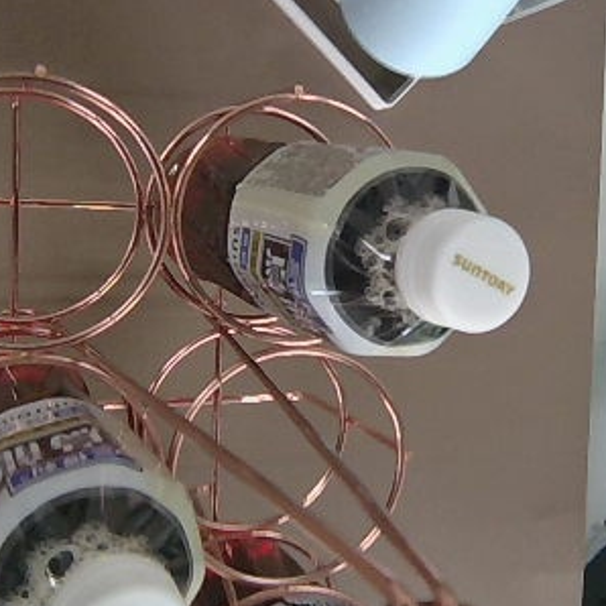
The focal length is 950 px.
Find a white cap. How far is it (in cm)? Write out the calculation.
Location: (462, 261)
Edges: (397, 254), (528, 286)
Span in pixels = √((528 − 397)² + (286 − 254)²) = 135 px
Physical span ≈ 3.7 cm
Depth = focal length × physical span / span in pixels = 950 × 3.7 / 135 = 26.0 cm
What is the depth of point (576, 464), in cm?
59.3
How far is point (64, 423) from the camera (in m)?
0.30
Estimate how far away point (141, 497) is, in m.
0.27
